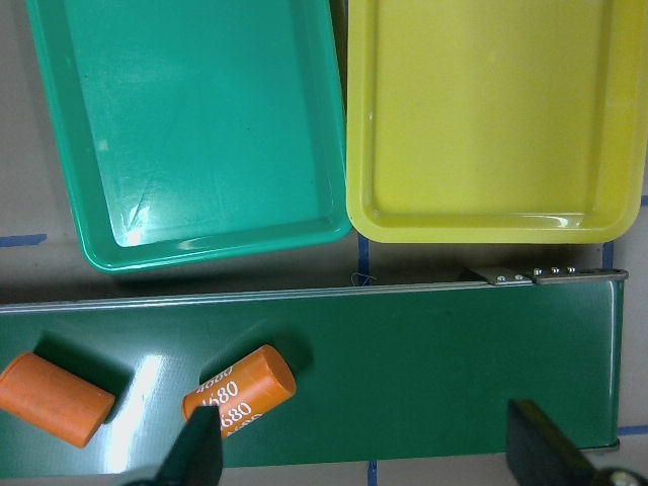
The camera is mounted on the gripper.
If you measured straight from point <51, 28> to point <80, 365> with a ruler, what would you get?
28.5 cm
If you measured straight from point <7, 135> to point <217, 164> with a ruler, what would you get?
19.4 cm
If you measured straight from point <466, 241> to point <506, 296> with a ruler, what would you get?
6.0 cm
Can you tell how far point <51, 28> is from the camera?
39.7 cm
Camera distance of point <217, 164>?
43.3 cm
